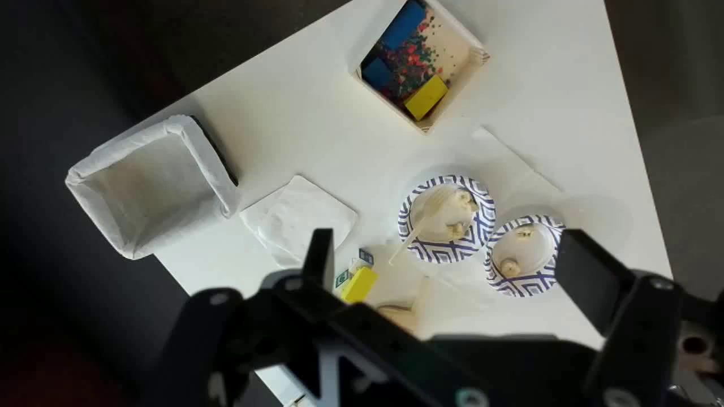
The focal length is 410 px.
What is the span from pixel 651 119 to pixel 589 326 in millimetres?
899

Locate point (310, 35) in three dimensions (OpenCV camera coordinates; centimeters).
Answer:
(-7.1, -22.4, 54.9)

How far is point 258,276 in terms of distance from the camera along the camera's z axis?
70.1cm

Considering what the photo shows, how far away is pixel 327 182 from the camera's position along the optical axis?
0.637 meters

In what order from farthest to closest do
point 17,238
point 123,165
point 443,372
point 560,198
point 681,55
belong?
1. point 681,55
2. point 17,238
3. point 560,198
4. point 123,165
5. point 443,372

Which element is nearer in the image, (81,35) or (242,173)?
(242,173)

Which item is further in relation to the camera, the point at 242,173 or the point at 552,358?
the point at 242,173

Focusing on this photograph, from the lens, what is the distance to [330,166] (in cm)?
62.6

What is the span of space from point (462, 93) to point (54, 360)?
1037 millimetres

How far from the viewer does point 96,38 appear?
0.789 meters

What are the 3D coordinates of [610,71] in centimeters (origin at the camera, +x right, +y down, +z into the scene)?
(34.3, -18.7, 58.1)

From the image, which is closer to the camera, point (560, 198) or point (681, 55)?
point (560, 198)

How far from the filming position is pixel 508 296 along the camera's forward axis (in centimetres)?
73.6

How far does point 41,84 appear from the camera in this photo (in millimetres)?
793

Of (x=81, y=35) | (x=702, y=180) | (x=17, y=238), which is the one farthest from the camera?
(x=702, y=180)

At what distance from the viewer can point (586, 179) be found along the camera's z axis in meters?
0.648

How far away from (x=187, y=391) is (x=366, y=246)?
60.9cm

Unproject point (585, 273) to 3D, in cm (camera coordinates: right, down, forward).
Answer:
(7.5, 2.3, 14.1)

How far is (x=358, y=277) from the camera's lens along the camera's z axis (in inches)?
25.49

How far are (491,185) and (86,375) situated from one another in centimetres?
102.0

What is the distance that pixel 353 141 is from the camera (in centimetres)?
61.0

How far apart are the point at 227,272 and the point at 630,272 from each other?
65.4 centimetres

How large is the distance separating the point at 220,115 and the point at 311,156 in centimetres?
14.0
